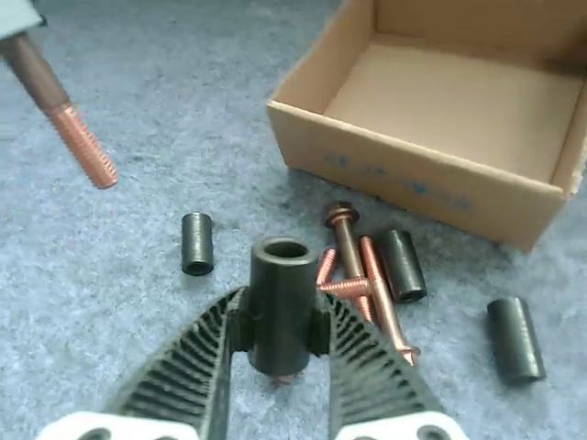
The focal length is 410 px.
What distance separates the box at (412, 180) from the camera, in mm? approximately 210 mm
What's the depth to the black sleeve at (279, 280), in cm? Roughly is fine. approximately 10 cm
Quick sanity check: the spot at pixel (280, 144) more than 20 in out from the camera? no
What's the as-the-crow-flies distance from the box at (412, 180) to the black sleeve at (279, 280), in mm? approximately 127 mm
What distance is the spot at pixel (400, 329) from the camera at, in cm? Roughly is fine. approximately 20 cm
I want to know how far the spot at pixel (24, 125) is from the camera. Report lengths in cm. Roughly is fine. approximately 35 cm
